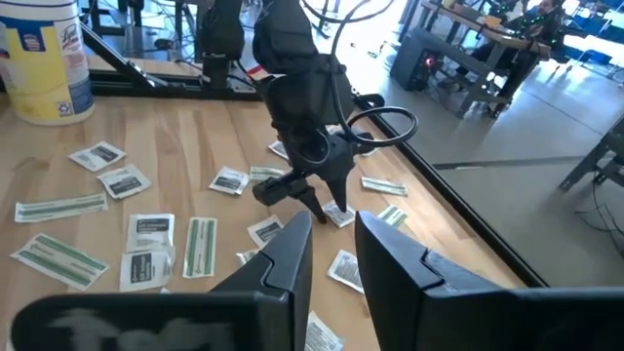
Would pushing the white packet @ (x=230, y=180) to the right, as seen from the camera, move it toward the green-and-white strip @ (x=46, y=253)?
No

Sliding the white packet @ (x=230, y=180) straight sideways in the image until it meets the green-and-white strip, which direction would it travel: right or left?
Left

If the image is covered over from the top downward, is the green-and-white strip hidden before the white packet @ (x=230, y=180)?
No

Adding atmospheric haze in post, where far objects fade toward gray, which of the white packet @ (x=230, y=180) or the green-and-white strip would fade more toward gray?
The white packet

